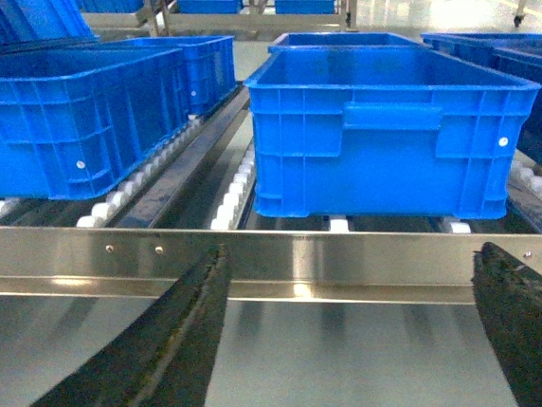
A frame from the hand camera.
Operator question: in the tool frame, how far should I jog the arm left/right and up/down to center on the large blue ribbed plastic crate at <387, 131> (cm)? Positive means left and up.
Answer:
[-7.9, -8.6]
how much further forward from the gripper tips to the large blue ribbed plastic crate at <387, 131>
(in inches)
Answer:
12.5
